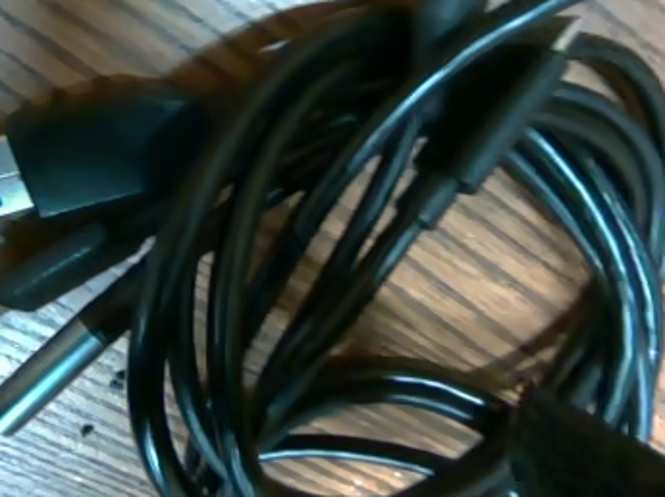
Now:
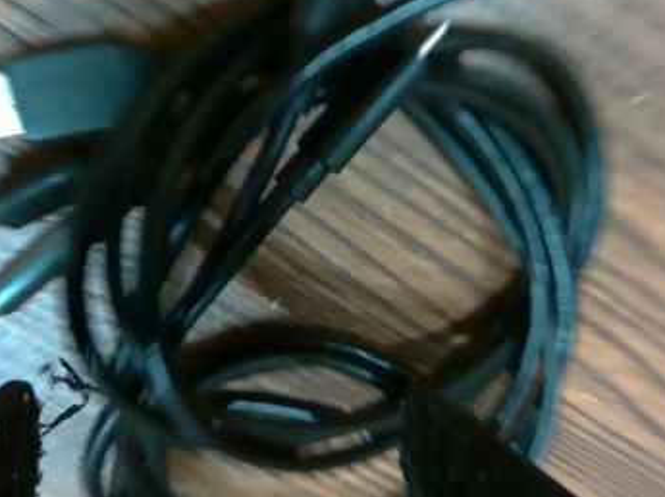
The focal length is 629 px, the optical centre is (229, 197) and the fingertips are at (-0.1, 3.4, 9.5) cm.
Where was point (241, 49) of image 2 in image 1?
[329, 67]
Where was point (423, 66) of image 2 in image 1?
[560, 64]
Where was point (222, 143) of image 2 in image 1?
[326, 174]
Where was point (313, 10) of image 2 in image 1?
[444, 1]
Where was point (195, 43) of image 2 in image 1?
[287, 57]
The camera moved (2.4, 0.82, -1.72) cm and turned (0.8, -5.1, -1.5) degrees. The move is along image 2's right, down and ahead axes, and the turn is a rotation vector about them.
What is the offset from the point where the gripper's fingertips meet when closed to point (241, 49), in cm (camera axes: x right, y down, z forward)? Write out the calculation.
Same point in image 1: (329, 67)
Lens distortion: small
With the camera's turn undone = (329, 67) rotated by (-0.8, 5.1, 1.5) degrees = (390, 77)
Shift in x = 390 - 241 = 149 px
Pixels from centre = 390 - 229 = 161 px
Depth = (focal length * move right - pixels from centre * move ahead) / shift = (629 * 2.4 - 161 * (-1.72)) / 149 = (1509.6 - (-276.92)) / 149 = 1786.52 / 149 = 12.0 cm
Right of the camera = (x - centre x) * depth / focal length = (241 - 229) * 12.0 / 629 = 0.2 cm
Down from the camera = (y - centre y) * depth / focal length = (49 - 197) * 12.0 / 629 = -2.8 cm
From the fingertips = (right, down, depth) - fingertips = (0.2, -2.8, 12.0) - (-0.1, 3.4, 9.5) = (0.3, -6.2, 2.5) cm
Between the fingers? no
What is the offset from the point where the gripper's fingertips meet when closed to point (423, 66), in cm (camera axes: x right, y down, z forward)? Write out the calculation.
Same point in image 1: (560, 64)
Lens distortion: small
With the camera's turn undone = (560, 64) rotated by (-0.8, 5.1, 1.5) degrees = (638, 76)
Shift in x = 638 - 423 = 215 px
Pixels from centre = 638 - 229 = 409 px
Depth = (focal length * move right - pixels from centre * move ahead) / shift = (629 * 2.4 - 409 * (-1.72)) / 215 = (1509.6 - (-703.48)) / 215 = 2213.08 / 215 = 10.3 cm
Right of the camera = (x - centre x) * depth / focal length = (423 - 229) * 10.3 / 629 = 3.2 cm
Down from the camera = (y - centre y) * depth / focal length = (66 - 197) * 10.3 / 629 = -2.1 cm
From the fingertips = (right, down, depth) - fingertips = (3.2, -2.1, 10.3) - (-0.1, 3.4, 9.5) = (3.3, -5.5, 0.8) cm
Between the fingers? no
